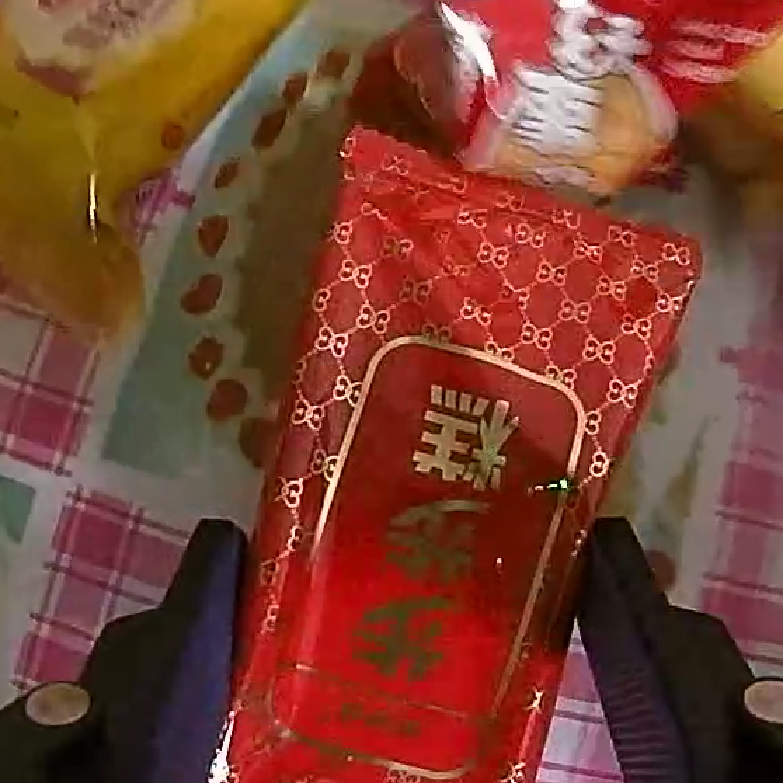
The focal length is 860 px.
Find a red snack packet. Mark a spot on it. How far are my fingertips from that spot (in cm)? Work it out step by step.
Where the fingertips would meet: pixel (402, 545), depth ≈ 13.1 cm
Red snack packet: pixel (490, 334), depth ≈ 12.0 cm
Ahead = object depth − fingertip depth = 12.0 − 13.1 = -1.1 cm
Right of the fingertips ≈ 1.2 cm
Down from the fingertips ≈ -3.3 cm
Distance = √(ahead² + right² + down²) = √((-1.1)² + 1.2² + (-3.3)²) = 3.7 cm
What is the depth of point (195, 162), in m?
0.17
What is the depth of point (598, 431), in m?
0.12
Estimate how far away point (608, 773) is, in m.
0.14
